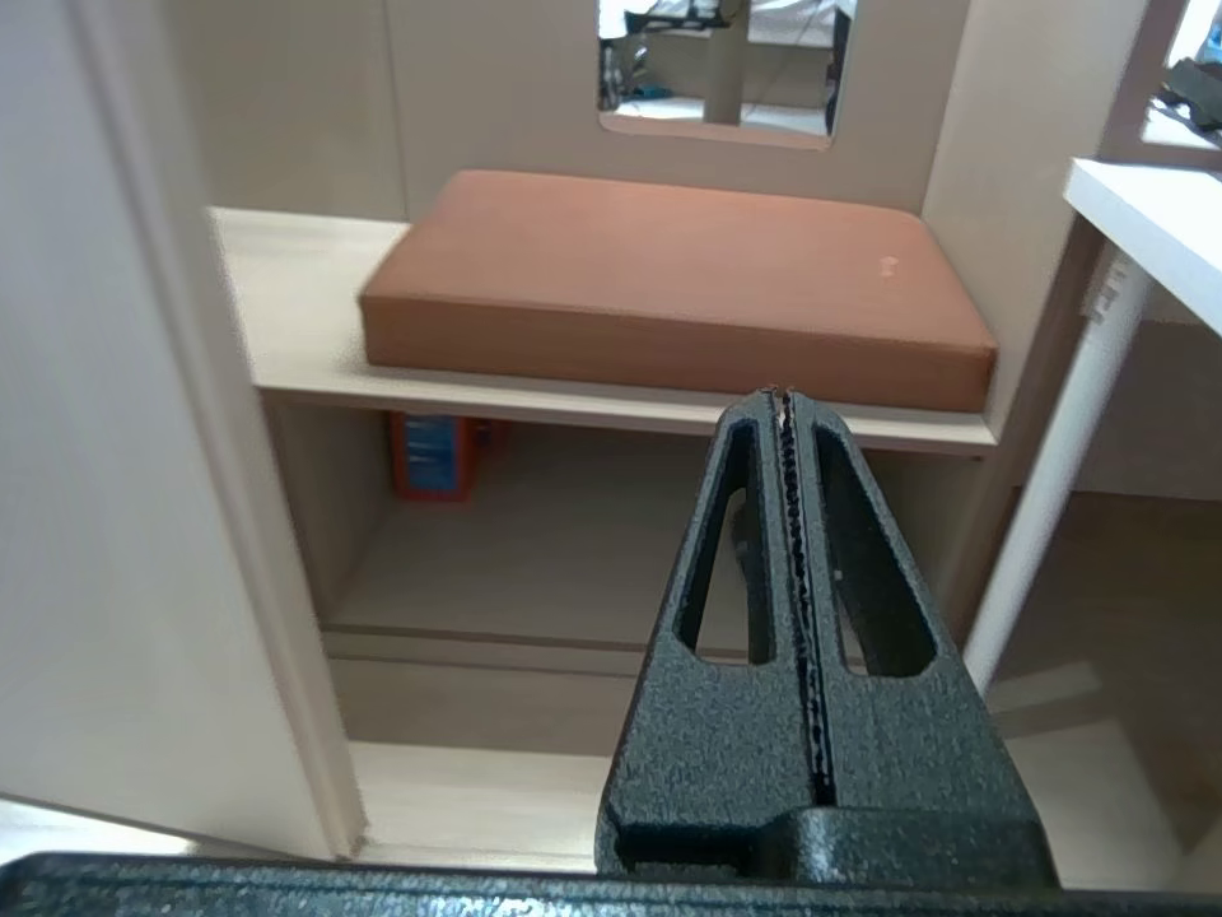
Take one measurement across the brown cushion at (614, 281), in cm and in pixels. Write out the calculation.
Physical span: about 68.1 cm
Endpoints: (381, 263), (975, 310)
Apparent span = sqrt((975 - 381)^2 + (310 - 263)^2) = 596 px
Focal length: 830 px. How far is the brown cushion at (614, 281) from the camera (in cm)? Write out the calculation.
Depth = focal length * physical span / apparent span = 830 * 68.1 / 596 = 94.8 cm
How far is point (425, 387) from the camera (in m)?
0.885
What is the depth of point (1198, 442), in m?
1.535
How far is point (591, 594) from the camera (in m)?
1.166
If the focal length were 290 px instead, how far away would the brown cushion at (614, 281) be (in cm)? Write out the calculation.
Depth = focal length * physical span / apparent span = 290 * 68.1 / 596 = 33.1 cm
